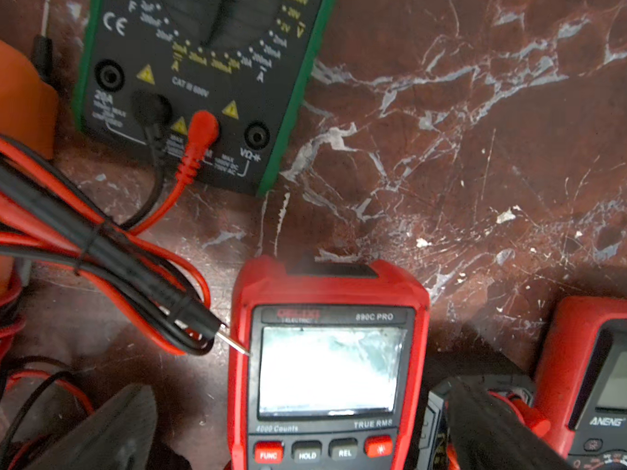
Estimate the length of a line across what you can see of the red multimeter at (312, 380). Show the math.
Physical size ≈ 8.0 cm
Edge pixels: (229, 378), (420, 384)
Size in the image = √((420 − 229)² + (384 − 378)²) = 191 px
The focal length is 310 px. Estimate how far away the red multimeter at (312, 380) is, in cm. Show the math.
Depth = focal length × physical size ÷ size in the image = 310 × 8.0 ÷ 191 = 13.0 cm
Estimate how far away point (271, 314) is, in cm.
11.5
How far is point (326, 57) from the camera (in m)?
0.143
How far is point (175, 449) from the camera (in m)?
0.177
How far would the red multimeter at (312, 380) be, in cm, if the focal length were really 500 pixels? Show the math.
Depth = focal length × physical size ÷ size in the image = 500 × 8.0 ÷ 191 = 20.9 cm
